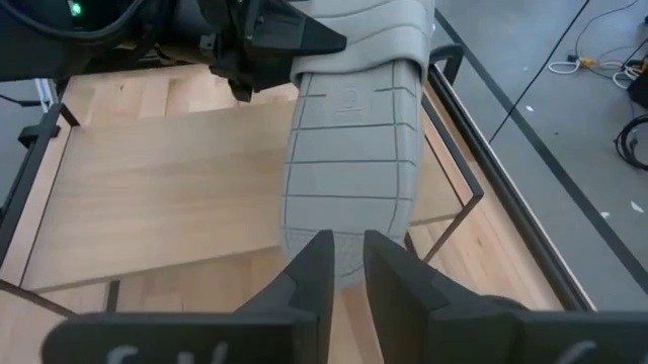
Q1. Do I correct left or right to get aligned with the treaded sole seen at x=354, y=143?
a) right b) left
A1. a) right

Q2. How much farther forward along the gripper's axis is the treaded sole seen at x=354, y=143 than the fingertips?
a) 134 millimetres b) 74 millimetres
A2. a) 134 millimetres

